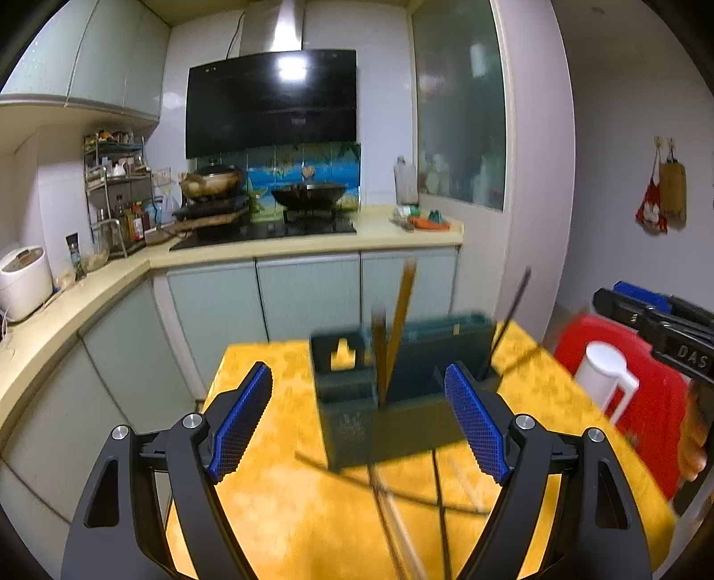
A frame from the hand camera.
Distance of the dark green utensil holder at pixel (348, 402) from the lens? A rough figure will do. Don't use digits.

Two hundred forty millimetres

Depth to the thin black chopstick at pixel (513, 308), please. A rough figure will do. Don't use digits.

Three hundred millimetres

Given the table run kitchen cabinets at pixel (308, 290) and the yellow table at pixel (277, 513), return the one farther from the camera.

The table run kitchen cabinets

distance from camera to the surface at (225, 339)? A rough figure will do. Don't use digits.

Nine hundred ninety millimetres

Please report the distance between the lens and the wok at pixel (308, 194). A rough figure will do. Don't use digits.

Nine hundred fifty-eight millimetres

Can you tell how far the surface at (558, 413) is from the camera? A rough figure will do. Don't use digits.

Three hundred twenty-six millimetres

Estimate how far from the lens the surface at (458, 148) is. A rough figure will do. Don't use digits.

Nine hundred six millimetres

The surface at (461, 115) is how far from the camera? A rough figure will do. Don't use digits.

Eight hundred twenty-seven millimetres

